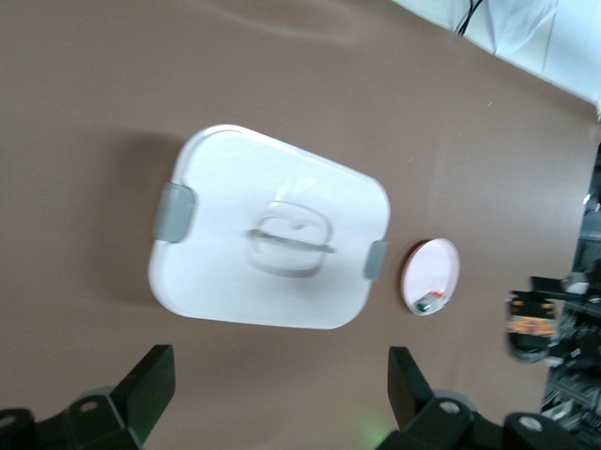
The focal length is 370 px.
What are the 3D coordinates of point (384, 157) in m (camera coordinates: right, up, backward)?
(0.166, 0.148, -0.744)

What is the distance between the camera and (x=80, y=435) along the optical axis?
0.309ft

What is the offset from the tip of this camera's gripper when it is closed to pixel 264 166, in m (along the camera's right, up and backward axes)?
(-0.038, 0.140, -0.288)

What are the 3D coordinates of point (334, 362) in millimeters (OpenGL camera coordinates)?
(66, -281, -766)

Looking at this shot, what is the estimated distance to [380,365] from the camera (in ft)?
2.75

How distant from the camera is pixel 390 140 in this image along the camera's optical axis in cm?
74.5

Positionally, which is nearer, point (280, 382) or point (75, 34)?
point (75, 34)

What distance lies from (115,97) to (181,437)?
55.4 centimetres

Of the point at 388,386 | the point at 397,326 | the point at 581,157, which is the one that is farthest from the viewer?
the point at 581,157

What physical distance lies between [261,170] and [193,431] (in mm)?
483

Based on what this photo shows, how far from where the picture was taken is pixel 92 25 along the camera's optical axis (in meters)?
0.47

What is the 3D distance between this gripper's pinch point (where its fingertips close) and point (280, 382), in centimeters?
59.0

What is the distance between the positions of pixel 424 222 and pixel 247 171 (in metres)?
0.53

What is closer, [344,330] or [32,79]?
[32,79]

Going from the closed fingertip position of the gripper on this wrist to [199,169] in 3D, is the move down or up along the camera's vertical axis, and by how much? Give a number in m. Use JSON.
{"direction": "up", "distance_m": 0.130}

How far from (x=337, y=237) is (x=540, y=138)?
2.735ft

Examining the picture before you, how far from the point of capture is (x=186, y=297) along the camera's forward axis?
0.43 m

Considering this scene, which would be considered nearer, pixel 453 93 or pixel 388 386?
pixel 388 386

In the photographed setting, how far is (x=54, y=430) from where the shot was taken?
10.1 centimetres

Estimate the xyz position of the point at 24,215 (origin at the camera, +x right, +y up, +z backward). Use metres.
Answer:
(-0.358, 0.018, -0.464)

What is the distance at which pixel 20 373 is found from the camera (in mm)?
488

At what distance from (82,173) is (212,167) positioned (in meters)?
0.20

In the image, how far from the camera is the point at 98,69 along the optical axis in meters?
0.48

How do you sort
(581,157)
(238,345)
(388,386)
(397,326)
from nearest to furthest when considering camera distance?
(388,386) → (238,345) → (397,326) → (581,157)

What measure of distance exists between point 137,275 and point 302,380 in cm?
39.0

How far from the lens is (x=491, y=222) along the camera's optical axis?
0.96 metres

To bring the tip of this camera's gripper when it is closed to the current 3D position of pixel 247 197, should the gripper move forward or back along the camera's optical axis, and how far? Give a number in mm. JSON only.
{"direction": "forward", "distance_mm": 283}
